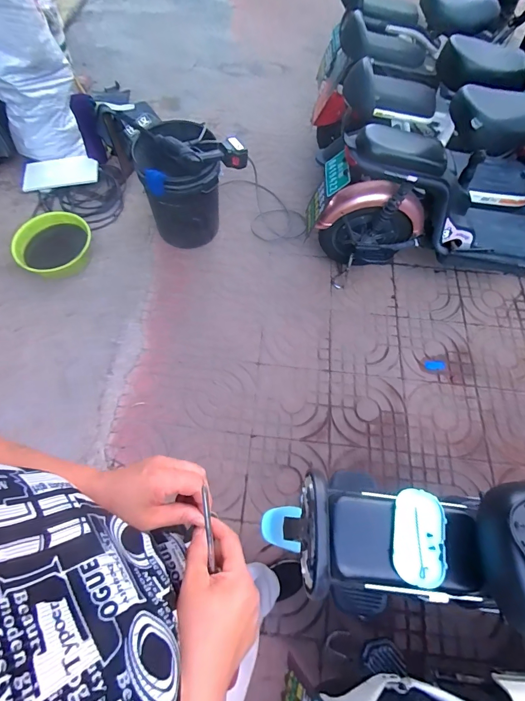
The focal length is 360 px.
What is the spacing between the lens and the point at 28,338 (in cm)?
139.5

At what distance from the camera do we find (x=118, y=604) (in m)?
0.262

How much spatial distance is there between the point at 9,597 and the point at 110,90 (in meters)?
2.527

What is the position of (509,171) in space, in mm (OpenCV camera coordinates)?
(1116, -818, 1689)

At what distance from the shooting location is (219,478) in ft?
4.217

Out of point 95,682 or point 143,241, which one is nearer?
point 95,682

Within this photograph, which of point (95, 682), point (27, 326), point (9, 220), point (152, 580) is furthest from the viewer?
point (9, 220)

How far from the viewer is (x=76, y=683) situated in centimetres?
20.8

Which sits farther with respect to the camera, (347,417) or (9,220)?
(9,220)

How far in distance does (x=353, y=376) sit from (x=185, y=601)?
4.192 ft

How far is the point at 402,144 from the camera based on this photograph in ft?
4.151

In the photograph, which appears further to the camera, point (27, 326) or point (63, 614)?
point (27, 326)

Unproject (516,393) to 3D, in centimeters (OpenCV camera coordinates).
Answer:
(104.2, 17.5, 154.3)

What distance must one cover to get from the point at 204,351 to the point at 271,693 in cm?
111.0

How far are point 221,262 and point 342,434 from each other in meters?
0.949

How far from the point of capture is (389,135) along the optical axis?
1.267 meters

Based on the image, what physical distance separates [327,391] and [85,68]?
87.44 inches

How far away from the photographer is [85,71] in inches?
76.08

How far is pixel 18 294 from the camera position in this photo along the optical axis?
152.0cm

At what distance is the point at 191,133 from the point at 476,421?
1.623m

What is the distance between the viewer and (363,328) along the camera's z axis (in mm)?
1614

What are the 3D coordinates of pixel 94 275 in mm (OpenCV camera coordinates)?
(-778, -346, 1584)

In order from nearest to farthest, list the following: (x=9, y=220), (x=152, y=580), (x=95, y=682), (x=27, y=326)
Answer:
1. (x=95, y=682)
2. (x=152, y=580)
3. (x=27, y=326)
4. (x=9, y=220)
